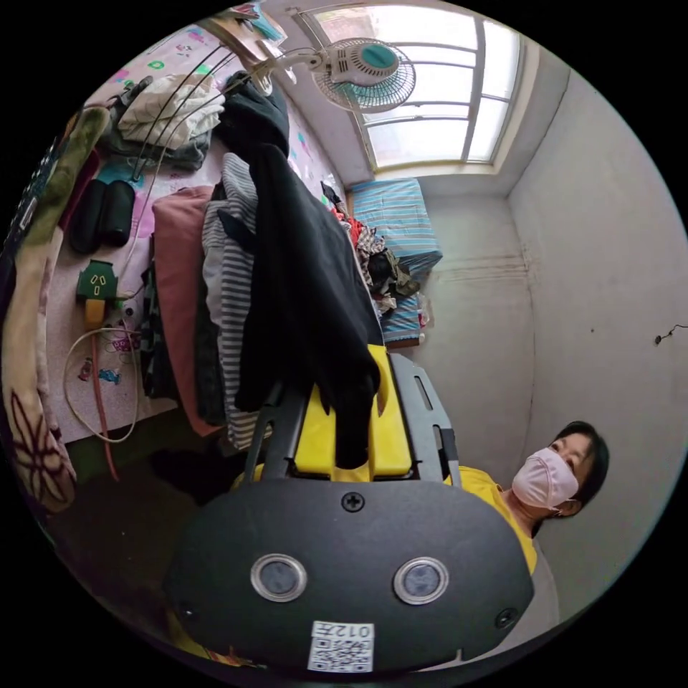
How far would I have to move to get from point (449, 242) to point (499, 462) in a straight line?
(a) 40 centimeters
(b) 182 centimeters
(c) 390 centimeters
(d) 85 centimeters
(c)
From this vantage point, how far off is point (421, 266)?
(a) 116 centimeters
(b) 59 centimeters
(c) 229 centimeters
(d) 30 centimeters
(c)
Depth-wise, how much farther is point (440, 331) than point (431, 246)?
(a) 72 centimeters
(b) 104 centimeters
(c) 149 centimeters
(a)
is point (385, 193) behind point (499, 462) depth-wise
(a) No
(b) Yes
(a)
From this vantage point, how far off is point (441, 337)?
(a) 420 centimeters
(b) 285 centimeters
(b)
